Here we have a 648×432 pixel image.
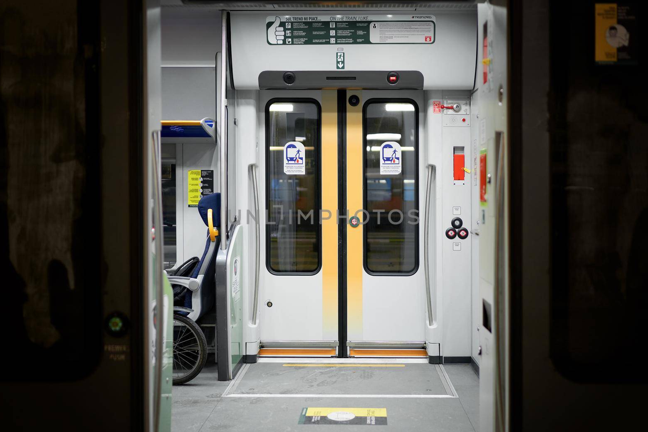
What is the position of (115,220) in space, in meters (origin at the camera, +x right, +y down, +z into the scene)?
(-0.73, 0.02, 1.77)

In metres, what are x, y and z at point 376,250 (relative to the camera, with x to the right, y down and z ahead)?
(0.53, 0.35, 5.16)

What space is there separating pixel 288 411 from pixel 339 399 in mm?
461

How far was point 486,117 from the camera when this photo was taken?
2009mm

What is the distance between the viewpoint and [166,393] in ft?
6.66

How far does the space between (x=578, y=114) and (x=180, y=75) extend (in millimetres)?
3921

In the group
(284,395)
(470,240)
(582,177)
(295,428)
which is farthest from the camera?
(470,240)

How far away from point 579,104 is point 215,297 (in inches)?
142

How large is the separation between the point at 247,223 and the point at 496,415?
134 inches

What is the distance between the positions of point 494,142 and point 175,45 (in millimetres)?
3926

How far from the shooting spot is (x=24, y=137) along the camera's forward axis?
1.79 metres

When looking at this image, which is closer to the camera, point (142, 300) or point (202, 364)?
point (142, 300)

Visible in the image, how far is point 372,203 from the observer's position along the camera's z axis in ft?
16.9

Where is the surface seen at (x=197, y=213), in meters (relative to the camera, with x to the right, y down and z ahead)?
(-1.27, -0.03, 5.09)

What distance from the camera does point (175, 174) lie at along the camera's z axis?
5103 mm

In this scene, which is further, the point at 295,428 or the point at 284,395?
the point at 284,395

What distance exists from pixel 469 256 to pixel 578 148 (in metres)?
3.25

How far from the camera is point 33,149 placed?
1.79 metres

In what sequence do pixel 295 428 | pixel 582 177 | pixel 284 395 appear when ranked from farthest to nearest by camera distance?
1. pixel 284 395
2. pixel 295 428
3. pixel 582 177

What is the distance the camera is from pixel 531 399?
179 centimetres

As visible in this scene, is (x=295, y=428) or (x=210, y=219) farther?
(x=210, y=219)

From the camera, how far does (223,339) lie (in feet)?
14.4

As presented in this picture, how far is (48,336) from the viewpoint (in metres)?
1.82
